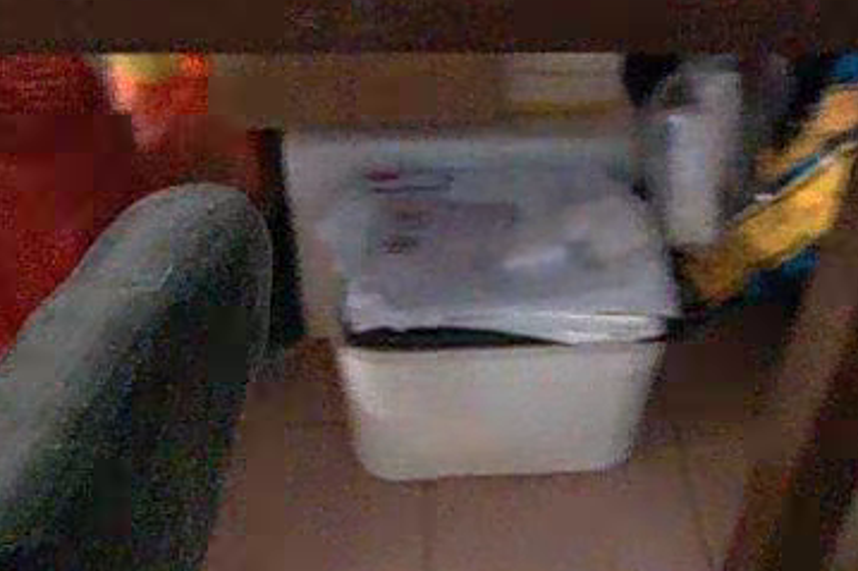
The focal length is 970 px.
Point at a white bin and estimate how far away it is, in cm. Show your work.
Pixel: (483, 407)
Endpoints: (350, 413), (642, 409)
Apparent size = √((642 - 350)² + (413 - 409)²) = 292 px
Real size ≈ 30.1 cm
Depth = focal length × real size / apparent size = 970 × 30.1 / 292 = 100.0 cm
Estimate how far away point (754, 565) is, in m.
0.848
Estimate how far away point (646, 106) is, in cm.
110.9
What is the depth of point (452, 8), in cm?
45.9
